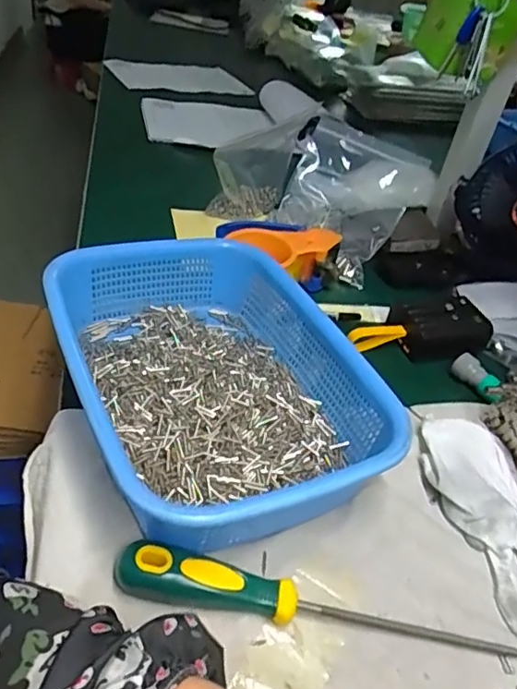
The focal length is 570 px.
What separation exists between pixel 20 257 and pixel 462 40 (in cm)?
162.3

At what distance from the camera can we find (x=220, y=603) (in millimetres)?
331

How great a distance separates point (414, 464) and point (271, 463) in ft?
0.40

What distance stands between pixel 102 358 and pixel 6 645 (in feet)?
0.85

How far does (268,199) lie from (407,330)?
34.2 centimetres

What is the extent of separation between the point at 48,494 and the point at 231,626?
159mm

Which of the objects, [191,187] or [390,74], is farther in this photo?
[390,74]

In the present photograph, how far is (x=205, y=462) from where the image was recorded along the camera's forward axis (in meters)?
0.41

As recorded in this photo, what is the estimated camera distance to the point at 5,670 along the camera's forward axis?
0.782 ft

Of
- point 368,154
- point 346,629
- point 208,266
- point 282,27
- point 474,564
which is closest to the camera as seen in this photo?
point 346,629

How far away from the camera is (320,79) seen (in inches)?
55.81

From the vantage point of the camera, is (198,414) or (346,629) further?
(198,414)

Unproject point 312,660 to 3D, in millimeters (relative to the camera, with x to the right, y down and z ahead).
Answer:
(31, 184, 327)

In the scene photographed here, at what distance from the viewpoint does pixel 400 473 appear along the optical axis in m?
0.44

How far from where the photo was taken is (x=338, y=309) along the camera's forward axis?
0.61 m

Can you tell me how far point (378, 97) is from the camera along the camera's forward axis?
1.23 metres

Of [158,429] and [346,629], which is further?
[158,429]

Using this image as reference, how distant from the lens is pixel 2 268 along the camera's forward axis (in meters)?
1.84

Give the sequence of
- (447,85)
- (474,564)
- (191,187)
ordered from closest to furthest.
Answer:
(474,564) < (191,187) < (447,85)

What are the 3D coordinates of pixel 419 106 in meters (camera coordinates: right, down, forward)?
(0.351, -0.517, 1.246)

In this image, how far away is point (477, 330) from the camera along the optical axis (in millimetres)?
571

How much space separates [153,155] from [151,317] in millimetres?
528

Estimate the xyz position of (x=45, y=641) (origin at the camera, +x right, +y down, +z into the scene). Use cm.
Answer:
(-9.3, 13.0, 24.5)
